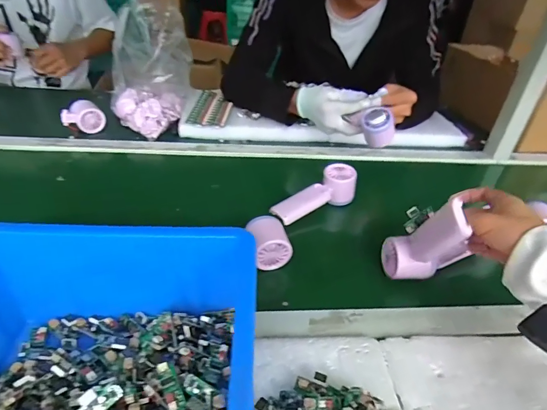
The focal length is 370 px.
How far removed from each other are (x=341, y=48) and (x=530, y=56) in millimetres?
389

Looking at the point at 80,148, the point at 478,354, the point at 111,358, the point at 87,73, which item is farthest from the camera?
the point at 87,73

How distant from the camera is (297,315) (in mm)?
443

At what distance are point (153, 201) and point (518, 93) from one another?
2.671ft

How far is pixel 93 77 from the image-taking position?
3.853 ft

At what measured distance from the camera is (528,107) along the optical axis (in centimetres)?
76.7

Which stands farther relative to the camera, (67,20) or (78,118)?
(67,20)

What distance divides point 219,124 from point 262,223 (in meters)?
0.339

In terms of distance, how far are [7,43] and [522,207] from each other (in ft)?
3.447

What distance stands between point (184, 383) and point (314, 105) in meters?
0.585

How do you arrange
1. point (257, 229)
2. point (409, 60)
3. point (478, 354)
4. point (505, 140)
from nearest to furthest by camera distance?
point (478, 354), point (257, 229), point (505, 140), point (409, 60)

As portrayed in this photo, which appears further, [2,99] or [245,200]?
[2,99]

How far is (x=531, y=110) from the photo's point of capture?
0.772m

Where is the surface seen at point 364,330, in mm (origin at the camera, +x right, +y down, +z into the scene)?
(107, 148, 435)

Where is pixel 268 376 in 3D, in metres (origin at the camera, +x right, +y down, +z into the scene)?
(-0.005, 0.170, 0.366)

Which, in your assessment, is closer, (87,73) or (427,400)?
(427,400)

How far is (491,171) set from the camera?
85.0cm

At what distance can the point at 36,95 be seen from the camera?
1026mm

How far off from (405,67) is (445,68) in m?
0.214

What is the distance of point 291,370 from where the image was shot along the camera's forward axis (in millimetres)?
374

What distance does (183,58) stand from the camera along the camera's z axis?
879 millimetres

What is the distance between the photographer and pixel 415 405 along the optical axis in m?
0.358

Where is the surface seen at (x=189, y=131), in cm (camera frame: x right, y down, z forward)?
(-17.6, -15.6, 78.0)
